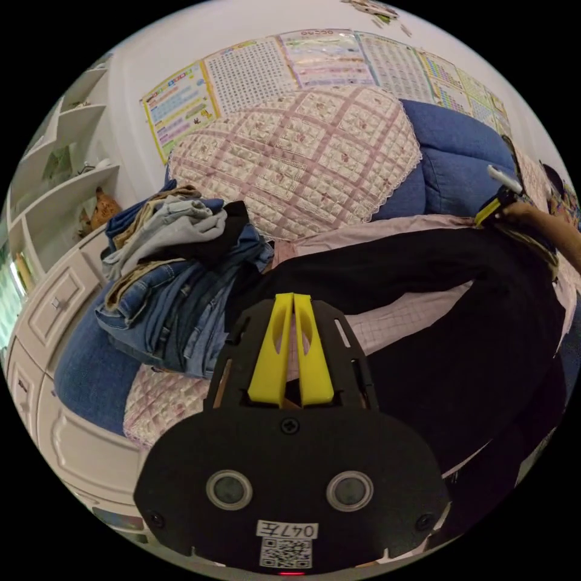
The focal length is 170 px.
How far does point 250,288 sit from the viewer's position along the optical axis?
0.562 m

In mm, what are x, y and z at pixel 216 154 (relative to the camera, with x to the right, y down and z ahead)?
(-371, -680, 599)

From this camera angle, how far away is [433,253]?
1.493 feet

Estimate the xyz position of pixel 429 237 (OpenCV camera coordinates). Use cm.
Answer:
(54.7, -23.9, 53.6)

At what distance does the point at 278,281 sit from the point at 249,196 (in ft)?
1.412

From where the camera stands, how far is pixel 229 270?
0.528m

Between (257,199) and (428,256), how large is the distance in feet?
2.330

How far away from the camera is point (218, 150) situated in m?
0.590

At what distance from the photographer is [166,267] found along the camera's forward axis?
0.337 m

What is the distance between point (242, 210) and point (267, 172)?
0.666 ft

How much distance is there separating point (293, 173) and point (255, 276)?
18.59 inches

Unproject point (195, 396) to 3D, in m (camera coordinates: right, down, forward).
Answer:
(-0.291, 0.296, 0.406)

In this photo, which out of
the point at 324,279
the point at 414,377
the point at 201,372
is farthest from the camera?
the point at 324,279

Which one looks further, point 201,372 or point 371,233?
point 371,233

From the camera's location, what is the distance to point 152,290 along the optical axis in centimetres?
32.3

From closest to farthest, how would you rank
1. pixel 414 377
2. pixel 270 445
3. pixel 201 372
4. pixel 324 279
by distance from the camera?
pixel 270 445
pixel 414 377
pixel 201 372
pixel 324 279

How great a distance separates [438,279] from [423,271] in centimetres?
6.5

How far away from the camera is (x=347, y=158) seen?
567 millimetres

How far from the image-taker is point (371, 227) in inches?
26.53

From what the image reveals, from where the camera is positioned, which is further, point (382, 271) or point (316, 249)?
point (316, 249)

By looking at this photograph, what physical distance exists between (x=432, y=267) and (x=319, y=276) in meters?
0.377

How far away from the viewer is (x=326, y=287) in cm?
52.5

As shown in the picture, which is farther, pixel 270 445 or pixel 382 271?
pixel 382 271
